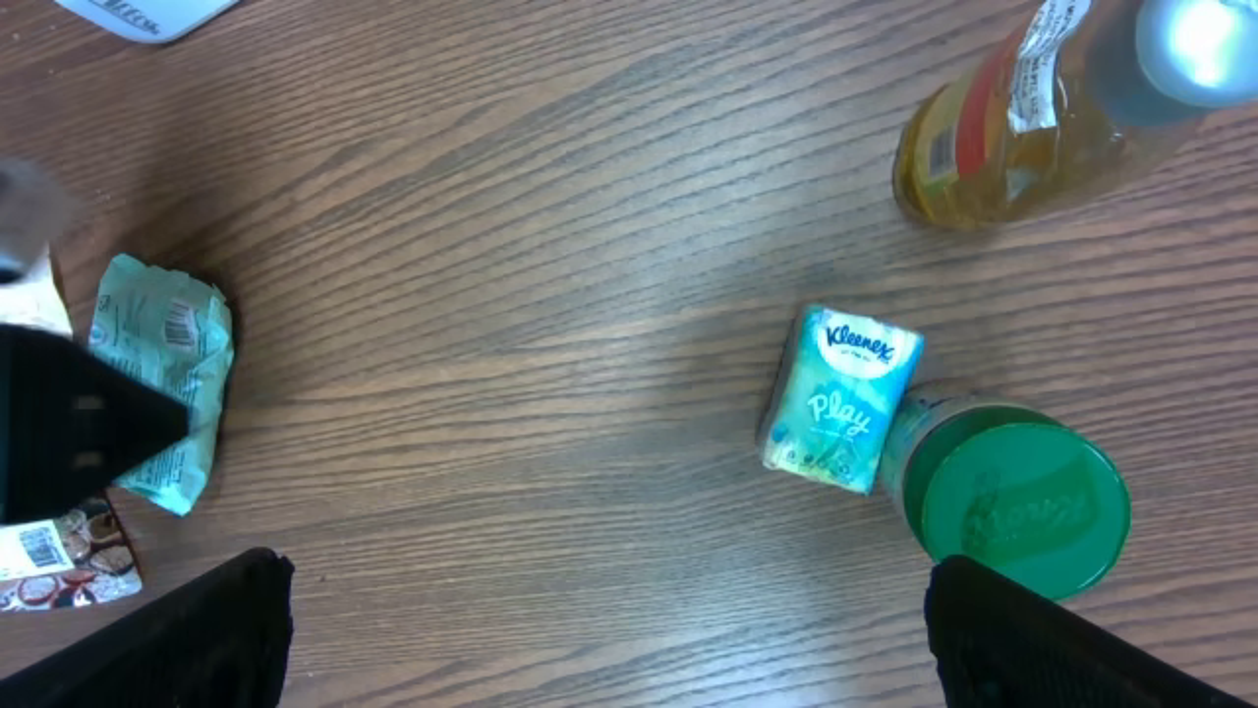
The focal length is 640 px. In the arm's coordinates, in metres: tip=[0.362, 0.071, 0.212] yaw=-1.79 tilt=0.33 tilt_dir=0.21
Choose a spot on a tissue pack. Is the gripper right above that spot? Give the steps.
Tissue pack: at (850, 360)
Where the gripper would land: (689, 367)
Offset right in the picture ≈ 0.069 m
Offset up in the picture ≈ 0.009 m
Picture right, in the arm's axes = (cos(yaw), sin(yaw)) = (cos(-1.79), sin(-1.79)) = (-0.217, -0.976)
Picture up, in the arm's axes = (-sin(yaw), cos(yaw)) = (0.976, -0.217)
Move = offset right × picture right + offset up × picture up = 0.069 × (-0.217, -0.976) + 0.009 × (0.976, -0.217) = (-0.006, -0.069) m
Target = tip + move = (0.362, 0.071) + (-0.006, -0.069) = (0.356, 0.002) m
Distance to move = √((-0.006)² + (-0.069)²) = 0.069 m
Lined up (within 0.02 m)? 0.069 ≥ 0.02, so no
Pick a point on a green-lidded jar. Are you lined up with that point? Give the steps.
Green-lidded jar: at (1007, 490)
Where the gripper would land: (689, 367)
Offset right in the picture ≈ 0.112 m
Offset up in the picture ≈ -0.026 m
Picture right, in the arm's axes = (cos(yaw), sin(yaw)) = (cos(-1.79), sin(-1.79)) = (-0.217, -0.976)
Picture up, in the arm's axes = (-sin(yaw), cos(yaw)) = (0.976, -0.217)
Move = offset right × picture right + offset up × picture up = 0.112 × (-0.217, -0.976) + (-0.026) × (0.976, -0.217) = (-0.050, -0.104) m
Target = tip + move = (0.362, 0.071) + (-0.050, -0.104) = (0.312, -0.033) m
Distance to move = √((-0.050)² + (-0.104)²) = 0.115 m
Lined up (within 0.02 m)? 0.115 ≥ 0.02, so no
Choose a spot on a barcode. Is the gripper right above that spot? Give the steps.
Barcode: at (36, 539)
Where the gripper would land: (689, 367)
Offset right in the picture ≈ -0.361 m
Offset up in the picture ≈ -0.105 m
Picture right, in the arm's axes = (cos(yaw), sin(yaw)) = (cos(-1.79), sin(-1.79)) = (-0.217, -0.976)
Picture up, in the arm's axes = (-sin(yaw), cos(yaw)) = (0.976, -0.217)
Move = offset right × picture right + offset up × picture up = -0.361 × (-0.217, -0.976) + (-0.105) × (0.976, -0.217) = (-0.024, 0.375) m
Target = tip + move = (0.362, 0.071) + (-0.024, 0.375) = (0.338, 0.446) m
Distance to move = √((-0.024)² + 0.375²) = 0.376 m
Lined up (within 0.02 m)? 0.376 ≥ 0.02, so no
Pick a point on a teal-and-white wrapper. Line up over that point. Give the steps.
Teal-and-white wrapper: at (164, 315)
Where the gripper would land: (689, 367)
Offset right in the picture ≈ -0.274 m
Offset up in the picture ≈ 0.021 m
Picture right, in the arm's axes = (cos(yaw), sin(yaw)) = (cos(-1.79), sin(-1.79)) = (-0.217, -0.976)
Picture up, in the arm's axes = (-sin(yaw), cos(yaw)) = (0.976, -0.217)
Move = offset right × picture right + offset up × picture up = -0.274 × (-0.217, -0.976) + 0.021 × (0.976, -0.217) = (0.080, 0.263) m
Target = tip + move = (0.362, 0.071) + (0.080, 0.263) = (0.442, 0.334) m
Distance to move = √(0.080² + 0.263²) = 0.275 m
Already lined up (within 0.02 m)? 0.275 ≥ 0.02, so no
